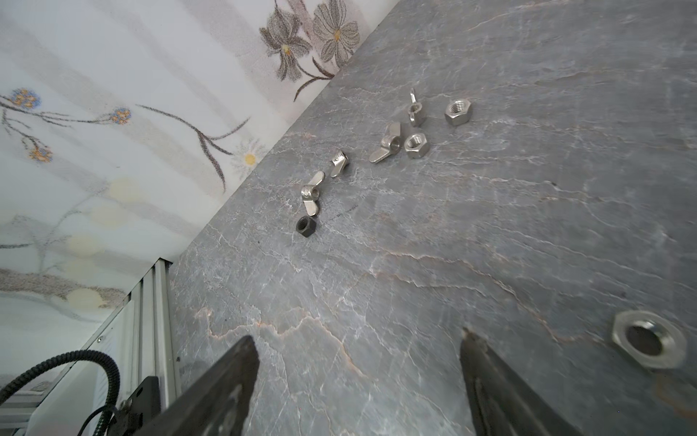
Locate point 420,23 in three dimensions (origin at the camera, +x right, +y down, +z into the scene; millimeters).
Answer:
(103, -283, 402)

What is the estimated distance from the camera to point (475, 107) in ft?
0.855

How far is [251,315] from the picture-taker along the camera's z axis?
0.909 feet

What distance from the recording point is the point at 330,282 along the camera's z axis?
0.245m

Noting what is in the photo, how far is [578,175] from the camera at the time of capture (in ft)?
0.595

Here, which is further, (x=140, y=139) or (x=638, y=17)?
(x=140, y=139)

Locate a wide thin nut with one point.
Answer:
[677,348]

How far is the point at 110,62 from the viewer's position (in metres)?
0.331

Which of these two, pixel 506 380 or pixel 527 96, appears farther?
pixel 527 96

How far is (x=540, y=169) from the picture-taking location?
0.197 m

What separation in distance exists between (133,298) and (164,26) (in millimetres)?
414

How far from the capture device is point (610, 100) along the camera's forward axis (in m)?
0.196

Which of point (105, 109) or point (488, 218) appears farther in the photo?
point (105, 109)

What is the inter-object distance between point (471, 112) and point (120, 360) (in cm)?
55.5

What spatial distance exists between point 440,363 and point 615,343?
0.311 feet

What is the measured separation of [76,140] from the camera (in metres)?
0.340

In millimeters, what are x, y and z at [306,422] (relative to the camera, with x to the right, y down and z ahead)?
(-40, 157, 193)

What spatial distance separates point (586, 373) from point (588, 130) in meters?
0.164
